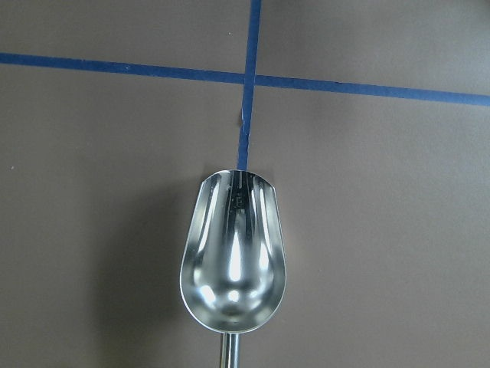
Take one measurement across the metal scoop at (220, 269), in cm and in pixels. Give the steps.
True size ≈ 9.7 cm
Edges: (181, 269), (284, 269)
Apparent size = 284 − 181 = 103 px
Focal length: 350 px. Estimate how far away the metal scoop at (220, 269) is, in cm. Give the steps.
Distance = focal length × true size / apparent size = 350 × 9.7 / 103 = 33.0 cm
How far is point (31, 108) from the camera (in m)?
0.342
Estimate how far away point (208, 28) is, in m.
0.341
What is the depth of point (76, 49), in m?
0.338
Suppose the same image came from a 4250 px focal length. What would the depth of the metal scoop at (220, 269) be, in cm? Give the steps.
Distance = focal length × true size / apparent size = 4250 × 9.7 / 103 = 400.2 cm
